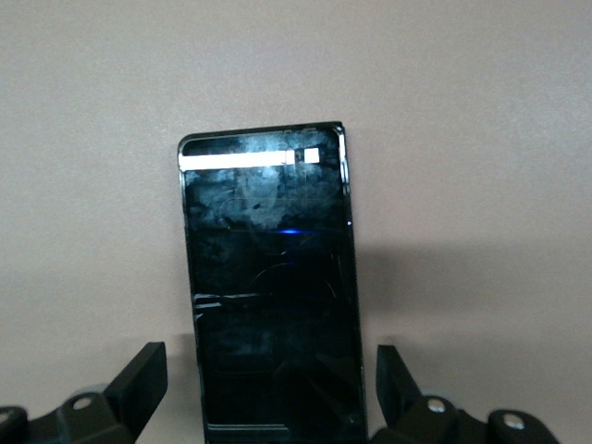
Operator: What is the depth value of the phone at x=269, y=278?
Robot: Approx. 0.152 meters
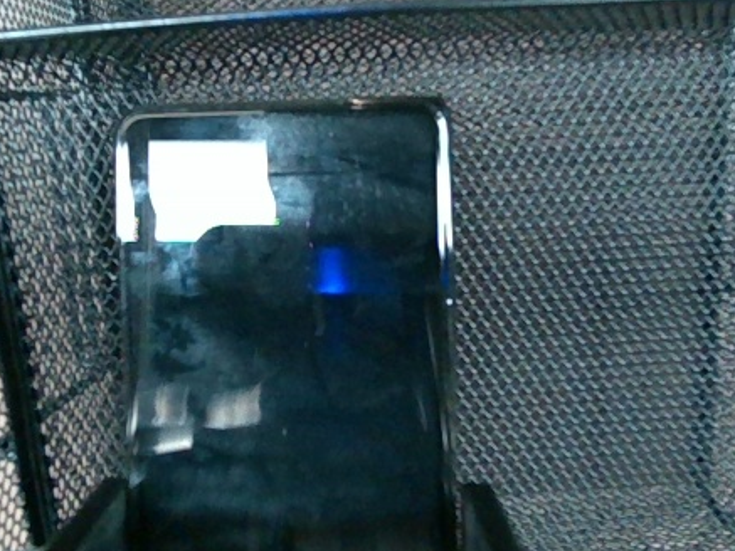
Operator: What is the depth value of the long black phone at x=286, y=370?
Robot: Approx. 0.140 meters
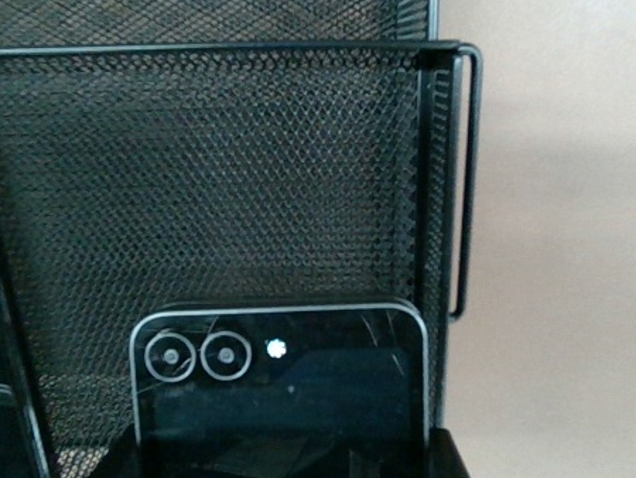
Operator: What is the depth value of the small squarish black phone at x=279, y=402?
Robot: Approx. 0.142 meters
